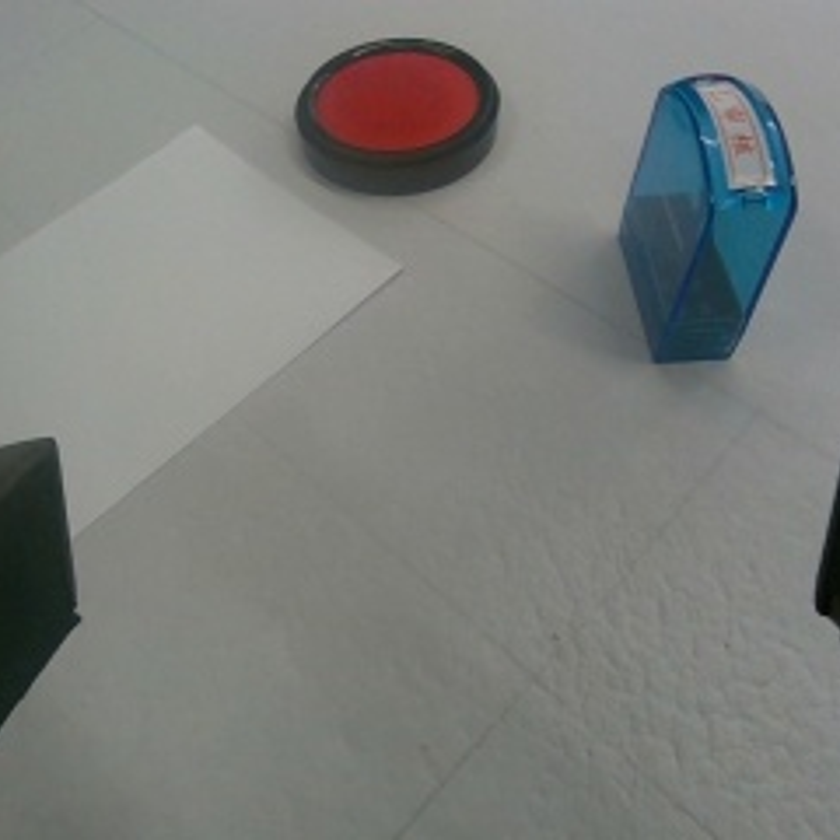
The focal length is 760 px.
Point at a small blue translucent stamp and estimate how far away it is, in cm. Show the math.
Location: (701, 218)
Edge pixels: (663, 360), (746, 86)
Size in pixels = sqrt((746 - 663)**2 + (360 - 86)**2) = 286 px
Actual size ~ 6.8 cm
Distance = focal length * actual size / size in pixels = 760 * 6.8 / 286 = 18.1 cm
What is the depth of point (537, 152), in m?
0.256
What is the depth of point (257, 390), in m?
0.214
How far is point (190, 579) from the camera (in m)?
0.186
